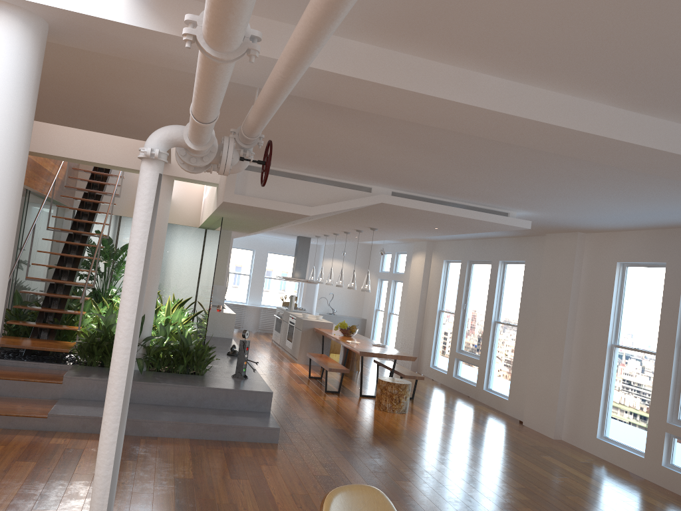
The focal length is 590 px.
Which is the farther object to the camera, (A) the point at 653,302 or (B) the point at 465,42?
(A) the point at 653,302

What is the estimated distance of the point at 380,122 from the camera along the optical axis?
3.79 metres

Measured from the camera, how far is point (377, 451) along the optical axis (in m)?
5.97

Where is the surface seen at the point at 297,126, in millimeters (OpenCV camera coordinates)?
(-304, -917, 4183)

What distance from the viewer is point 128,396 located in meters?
2.81

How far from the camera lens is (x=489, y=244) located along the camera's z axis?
10.1 metres

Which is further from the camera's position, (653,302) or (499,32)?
(653,302)

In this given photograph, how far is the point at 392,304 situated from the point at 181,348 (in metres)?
8.12

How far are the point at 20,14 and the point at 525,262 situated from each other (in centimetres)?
798

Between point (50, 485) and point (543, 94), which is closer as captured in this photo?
point (543, 94)

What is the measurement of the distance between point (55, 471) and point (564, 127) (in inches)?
163

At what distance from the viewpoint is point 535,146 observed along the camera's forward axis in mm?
3572

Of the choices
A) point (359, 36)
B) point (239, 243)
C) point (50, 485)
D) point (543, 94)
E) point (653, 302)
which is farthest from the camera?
point (239, 243)

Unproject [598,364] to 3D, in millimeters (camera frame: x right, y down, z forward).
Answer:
(3149, 1337, 7206)

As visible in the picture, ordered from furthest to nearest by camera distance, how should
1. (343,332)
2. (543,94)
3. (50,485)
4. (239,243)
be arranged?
1. (239,243)
2. (343,332)
3. (50,485)
4. (543,94)

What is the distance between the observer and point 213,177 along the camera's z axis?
6787mm

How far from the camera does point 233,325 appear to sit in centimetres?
1052

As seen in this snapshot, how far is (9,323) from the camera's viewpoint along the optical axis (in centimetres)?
668

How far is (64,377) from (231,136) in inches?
145

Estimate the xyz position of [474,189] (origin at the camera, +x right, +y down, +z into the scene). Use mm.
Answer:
(1300, -636, 5722)

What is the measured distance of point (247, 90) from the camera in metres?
3.49

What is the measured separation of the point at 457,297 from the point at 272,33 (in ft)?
28.9

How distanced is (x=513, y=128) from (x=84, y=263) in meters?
7.73
